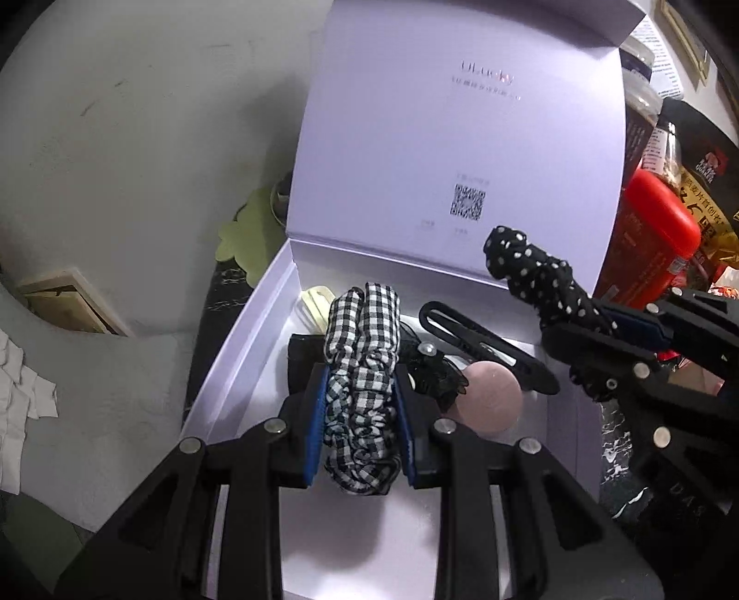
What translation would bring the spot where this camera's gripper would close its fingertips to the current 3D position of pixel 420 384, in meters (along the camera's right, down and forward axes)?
(0.035, 0.016, 0.025)

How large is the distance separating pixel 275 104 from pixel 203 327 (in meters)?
0.240

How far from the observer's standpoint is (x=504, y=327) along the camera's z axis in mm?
198

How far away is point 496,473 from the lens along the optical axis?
0.202ft

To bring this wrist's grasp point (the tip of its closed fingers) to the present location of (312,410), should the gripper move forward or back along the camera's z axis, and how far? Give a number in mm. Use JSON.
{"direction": "back", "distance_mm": 42}

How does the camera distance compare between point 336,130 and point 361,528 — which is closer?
point 361,528

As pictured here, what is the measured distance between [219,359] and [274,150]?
25.9cm

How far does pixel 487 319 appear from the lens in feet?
0.644

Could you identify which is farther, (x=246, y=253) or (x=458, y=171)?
(x=246, y=253)

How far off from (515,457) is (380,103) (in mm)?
187

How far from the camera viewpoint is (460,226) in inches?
6.42

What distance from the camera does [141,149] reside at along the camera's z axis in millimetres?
247

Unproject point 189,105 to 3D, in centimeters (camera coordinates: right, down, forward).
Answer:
(-19.4, -21.6, 22.4)

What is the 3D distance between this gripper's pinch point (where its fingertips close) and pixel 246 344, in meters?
0.073

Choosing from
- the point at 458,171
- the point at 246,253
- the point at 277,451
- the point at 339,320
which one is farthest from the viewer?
the point at 246,253

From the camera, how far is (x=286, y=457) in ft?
0.225

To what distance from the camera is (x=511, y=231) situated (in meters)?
0.110

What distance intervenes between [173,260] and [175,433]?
31.6 cm

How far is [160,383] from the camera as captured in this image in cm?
44.7

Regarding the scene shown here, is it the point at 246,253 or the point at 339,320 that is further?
the point at 246,253

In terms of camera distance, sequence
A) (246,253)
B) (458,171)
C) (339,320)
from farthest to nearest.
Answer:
(246,253) > (458,171) > (339,320)

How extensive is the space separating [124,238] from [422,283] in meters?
0.475

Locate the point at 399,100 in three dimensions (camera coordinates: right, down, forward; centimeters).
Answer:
(2.4, -11.9, 14.3)

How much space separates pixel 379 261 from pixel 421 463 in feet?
0.440

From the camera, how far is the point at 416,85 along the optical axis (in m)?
0.137

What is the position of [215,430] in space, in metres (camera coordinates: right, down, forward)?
(-0.081, 0.075, 0.131)

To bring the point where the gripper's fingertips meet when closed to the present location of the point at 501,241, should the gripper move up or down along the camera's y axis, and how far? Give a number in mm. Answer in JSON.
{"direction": "up", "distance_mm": 58}
